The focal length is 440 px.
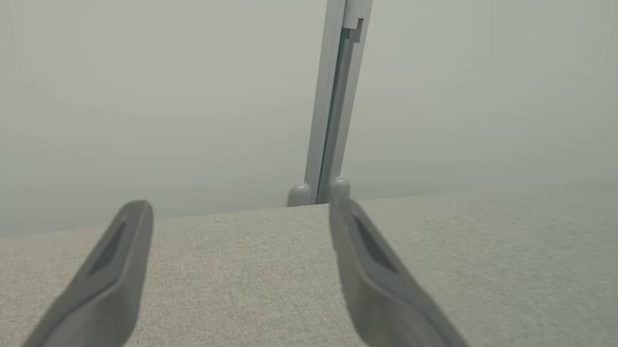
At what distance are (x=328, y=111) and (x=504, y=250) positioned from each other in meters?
0.382

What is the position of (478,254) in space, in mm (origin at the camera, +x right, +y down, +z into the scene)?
(140, 67, 387)

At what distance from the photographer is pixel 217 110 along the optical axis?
0.633m

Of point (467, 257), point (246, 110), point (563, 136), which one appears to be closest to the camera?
point (467, 257)

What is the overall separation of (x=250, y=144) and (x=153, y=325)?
0.438m

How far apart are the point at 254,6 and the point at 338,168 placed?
307 millimetres

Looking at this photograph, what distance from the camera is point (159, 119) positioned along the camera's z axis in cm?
60.2

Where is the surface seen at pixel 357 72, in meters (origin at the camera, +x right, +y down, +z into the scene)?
(0.074, -0.159, 0.709)

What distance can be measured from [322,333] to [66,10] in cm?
47.8

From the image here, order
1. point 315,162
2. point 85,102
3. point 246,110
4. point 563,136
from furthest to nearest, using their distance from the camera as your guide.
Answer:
point 563,136 > point 315,162 > point 246,110 > point 85,102

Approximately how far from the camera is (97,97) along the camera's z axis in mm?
557

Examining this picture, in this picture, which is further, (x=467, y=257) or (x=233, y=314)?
(x=467, y=257)

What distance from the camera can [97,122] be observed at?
569 mm

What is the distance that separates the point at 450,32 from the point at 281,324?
0.613m

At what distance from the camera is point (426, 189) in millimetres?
873

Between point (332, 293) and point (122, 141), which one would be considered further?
point (122, 141)

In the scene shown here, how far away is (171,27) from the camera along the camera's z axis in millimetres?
560

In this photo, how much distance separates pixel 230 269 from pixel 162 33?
370 millimetres

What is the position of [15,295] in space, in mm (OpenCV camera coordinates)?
(-197, 83, 272)

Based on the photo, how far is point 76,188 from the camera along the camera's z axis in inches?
23.37

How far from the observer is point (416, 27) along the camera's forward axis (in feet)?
2.348

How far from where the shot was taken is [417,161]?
0.836m

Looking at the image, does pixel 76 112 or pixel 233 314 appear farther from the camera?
pixel 76 112
